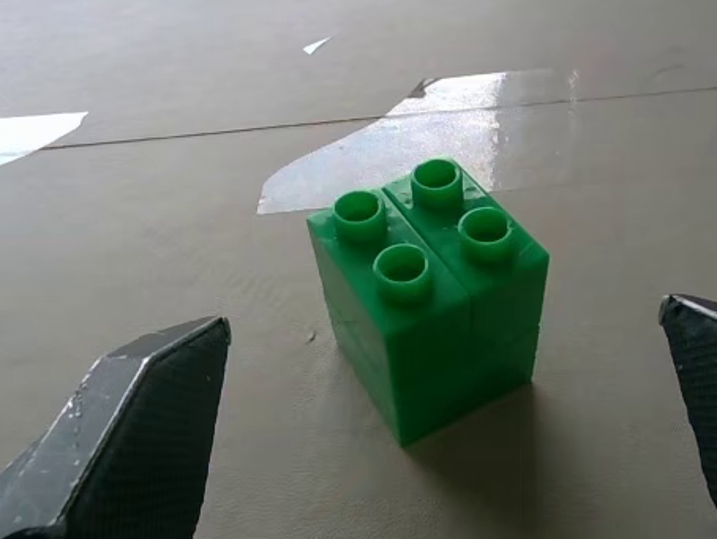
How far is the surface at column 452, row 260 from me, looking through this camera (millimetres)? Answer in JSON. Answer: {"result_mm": 113}
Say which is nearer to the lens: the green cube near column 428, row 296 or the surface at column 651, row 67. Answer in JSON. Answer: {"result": "green cube near column 428, row 296"}
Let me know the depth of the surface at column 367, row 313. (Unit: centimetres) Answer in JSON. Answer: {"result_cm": 10.8}
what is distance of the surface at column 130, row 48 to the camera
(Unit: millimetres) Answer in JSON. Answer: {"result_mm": 293}
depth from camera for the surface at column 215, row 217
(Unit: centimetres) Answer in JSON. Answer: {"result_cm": 19.4}
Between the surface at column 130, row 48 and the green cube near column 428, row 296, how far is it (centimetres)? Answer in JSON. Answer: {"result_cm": 24.4}
